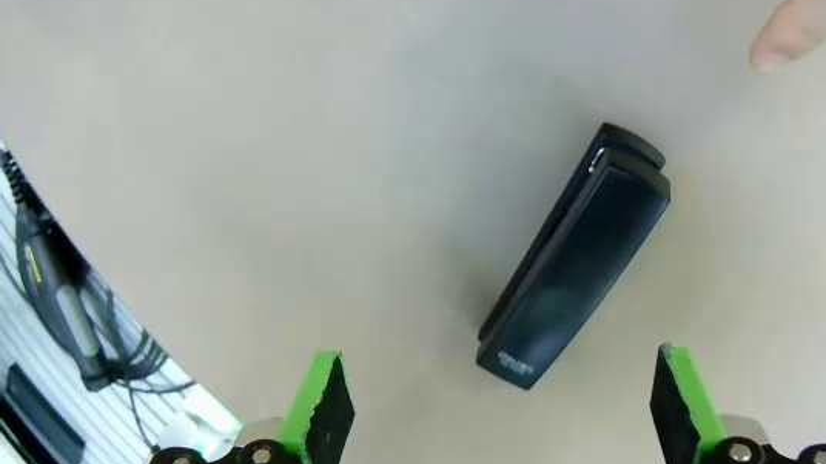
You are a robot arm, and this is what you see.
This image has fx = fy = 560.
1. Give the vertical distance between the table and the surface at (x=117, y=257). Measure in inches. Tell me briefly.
Its height is 0.0 in.
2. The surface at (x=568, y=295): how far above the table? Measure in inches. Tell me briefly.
Its height is 1.8 in.
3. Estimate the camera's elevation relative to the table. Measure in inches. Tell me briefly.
It's 9.9 in up.
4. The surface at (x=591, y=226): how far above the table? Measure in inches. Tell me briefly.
Its height is 2.1 in.
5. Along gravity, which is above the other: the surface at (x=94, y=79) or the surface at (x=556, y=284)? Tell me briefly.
It's the surface at (x=556, y=284).
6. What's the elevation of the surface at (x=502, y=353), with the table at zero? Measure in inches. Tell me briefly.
Its height is 1.5 in.
